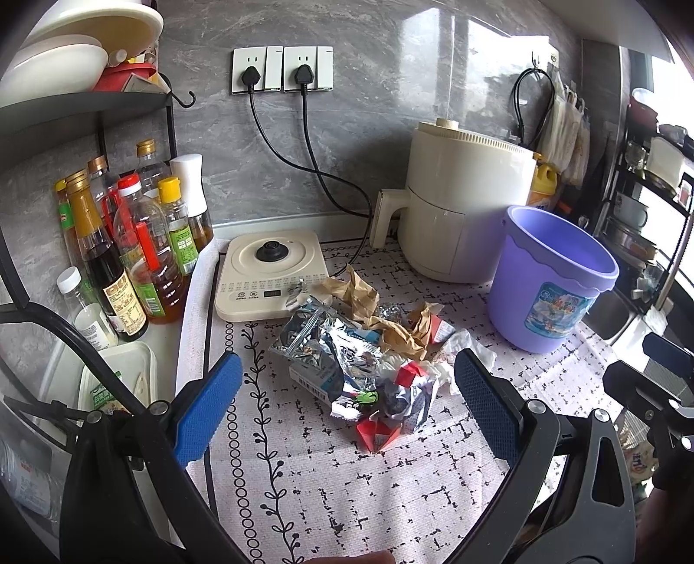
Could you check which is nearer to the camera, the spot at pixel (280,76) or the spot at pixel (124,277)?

The spot at pixel (124,277).

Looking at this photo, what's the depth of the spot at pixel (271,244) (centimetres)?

44.7 centimetres.

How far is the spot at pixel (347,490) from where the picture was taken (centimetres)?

18.9 centimetres.

